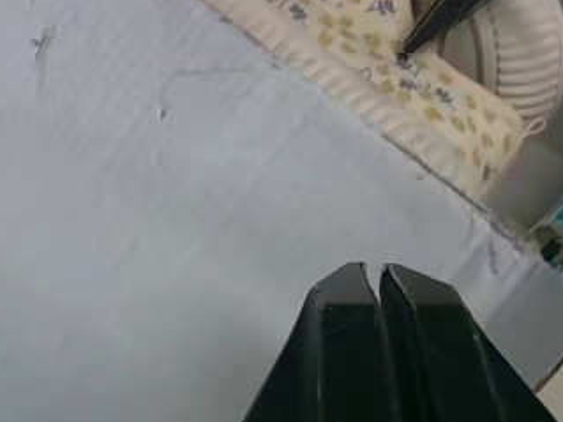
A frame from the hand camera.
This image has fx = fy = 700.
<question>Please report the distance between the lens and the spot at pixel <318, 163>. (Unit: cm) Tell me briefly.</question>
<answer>The spot at pixel <318, 163> is at a depth of 13.1 cm.</answer>
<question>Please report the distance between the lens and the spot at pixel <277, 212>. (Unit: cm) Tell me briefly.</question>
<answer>The spot at pixel <277, 212> is at a depth of 13.6 cm.</answer>
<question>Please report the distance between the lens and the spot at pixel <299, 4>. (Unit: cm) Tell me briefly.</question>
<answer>The spot at pixel <299, 4> is at a depth of 22.4 cm.</answer>
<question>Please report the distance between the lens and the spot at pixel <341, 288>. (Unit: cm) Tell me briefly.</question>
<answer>The spot at pixel <341, 288> is at a depth of 8.3 cm.</answer>
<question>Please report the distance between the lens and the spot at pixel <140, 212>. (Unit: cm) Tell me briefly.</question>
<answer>The spot at pixel <140, 212> is at a depth of 15.1 cm.</answer>
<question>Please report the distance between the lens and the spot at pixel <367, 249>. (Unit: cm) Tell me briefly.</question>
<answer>The spot at pixel <367, 249> is at a depth of 12.5 cm.</answer>
